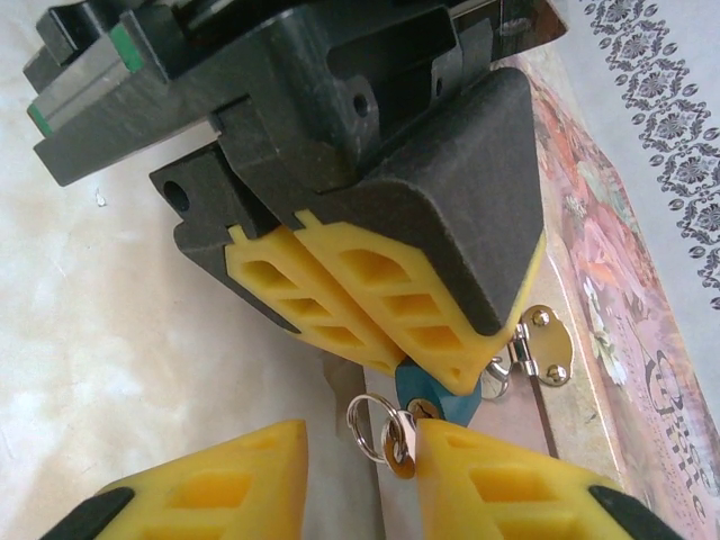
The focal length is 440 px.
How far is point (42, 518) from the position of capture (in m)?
0.125

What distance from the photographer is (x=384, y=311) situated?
0.079 metres

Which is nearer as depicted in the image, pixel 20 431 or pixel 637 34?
pixel 20 431

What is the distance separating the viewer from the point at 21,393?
0.433 ft

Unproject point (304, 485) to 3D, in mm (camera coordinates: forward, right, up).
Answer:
(88, -11, -42)

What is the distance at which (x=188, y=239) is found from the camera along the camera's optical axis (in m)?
0.083

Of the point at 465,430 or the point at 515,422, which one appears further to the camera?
the point at 515,422

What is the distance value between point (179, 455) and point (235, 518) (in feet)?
0.357

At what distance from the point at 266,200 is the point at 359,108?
1.9cm

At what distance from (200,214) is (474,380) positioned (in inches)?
2.54

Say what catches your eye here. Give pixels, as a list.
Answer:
- wire ring (366, 417)

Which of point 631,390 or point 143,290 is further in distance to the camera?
point 143,290

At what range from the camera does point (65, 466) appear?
132 millimetres

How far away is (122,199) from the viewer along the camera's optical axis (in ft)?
0.560

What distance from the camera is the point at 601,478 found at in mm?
66

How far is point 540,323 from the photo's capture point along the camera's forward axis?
123 mm

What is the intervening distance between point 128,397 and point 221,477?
3.79 inches

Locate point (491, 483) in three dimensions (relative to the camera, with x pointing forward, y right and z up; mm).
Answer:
(71, 21, -34)
